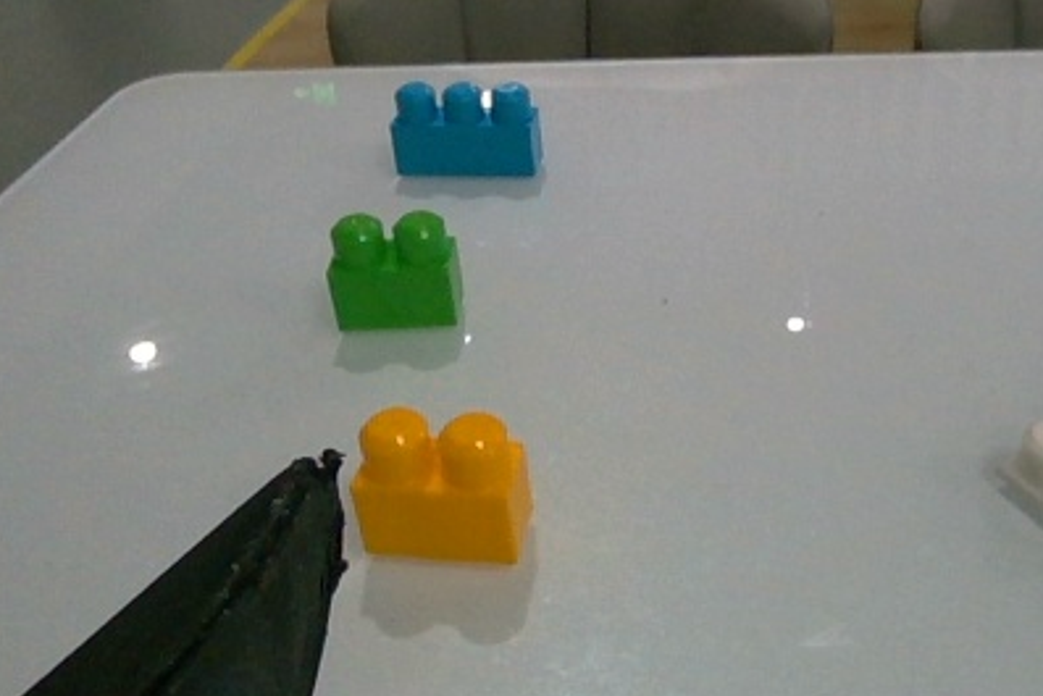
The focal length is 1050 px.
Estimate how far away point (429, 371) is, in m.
0.530
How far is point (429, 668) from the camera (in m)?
0.379
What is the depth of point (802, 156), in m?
0.732
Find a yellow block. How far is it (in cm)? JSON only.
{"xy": [440, 484], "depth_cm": 39.8}
